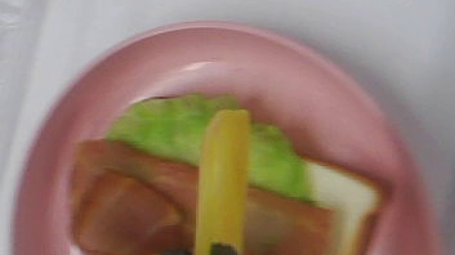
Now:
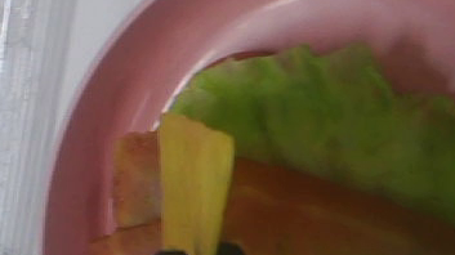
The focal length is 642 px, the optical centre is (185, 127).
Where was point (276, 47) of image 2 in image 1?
[179, 94]
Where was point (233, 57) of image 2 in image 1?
[153, 98]
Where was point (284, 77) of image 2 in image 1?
[187, 111]
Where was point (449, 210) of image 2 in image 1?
[275, 187]
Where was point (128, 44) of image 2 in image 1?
[85, 85]
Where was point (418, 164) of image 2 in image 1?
[260, 162]
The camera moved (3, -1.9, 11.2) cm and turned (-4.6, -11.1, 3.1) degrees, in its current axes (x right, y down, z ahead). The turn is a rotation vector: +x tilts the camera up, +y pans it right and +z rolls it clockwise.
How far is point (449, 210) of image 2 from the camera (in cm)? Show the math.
In image 1: (275, 187)
Lens distortion: small
With the camera's turn undone = (275, 187) rotated by (4.6, 11.1, -3.1) degrees = (408, 128)
Parallax in y = 128 - 210 = -82 px
Pixels from centre = 128 - 127 = 1 px
Depth = (focal length * move down - pixels from centre * move ahead) / parallax = (642 * (-1.9) - 1 * 11.2) / (-82) = (-1219.8 - 11.2) / (-82) = -1231 / (-82) = 15.0 cm
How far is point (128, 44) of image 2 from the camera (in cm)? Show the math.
In image 1: (85, 85)
Lens distortion: small
With the camera's turn undone = (85, 85) rotated by (4.6, 11.1, -3.1) degrees = (206, 36)
Parallax in x = 206 - 128 = 78 px
Pixels from centre = 206 - 185 = 21 px
Depth = (focal length * move right - pixels from centre * move ahead) / parallax = (642 * 3 - 21 * 11.2) / 78 = (1926 - 235.2) / 78 = 1690.8 / 78 = 21.7 cm
